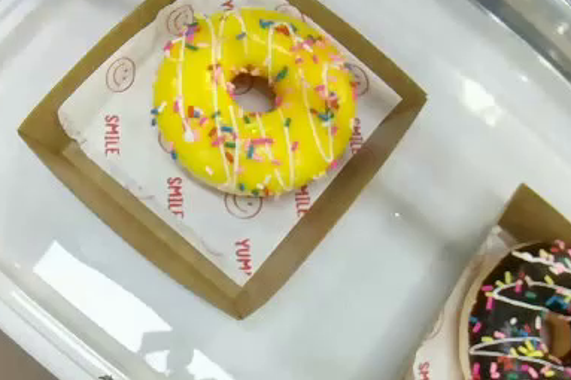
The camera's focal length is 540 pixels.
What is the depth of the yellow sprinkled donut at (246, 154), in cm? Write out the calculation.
Real span ≈ 9.1 cm
Opposite edges: (154, 91), (354, 113)
Span in pixels = sqrt((354 - 154)^2 + (113 - 91)^2) = 201 px
Depth = focal length * real span / span in pixels = 540 * 9.1 / 201 = 24.4 cm
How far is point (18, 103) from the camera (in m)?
0.253
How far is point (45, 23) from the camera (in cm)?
25.4
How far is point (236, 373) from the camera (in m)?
0.244
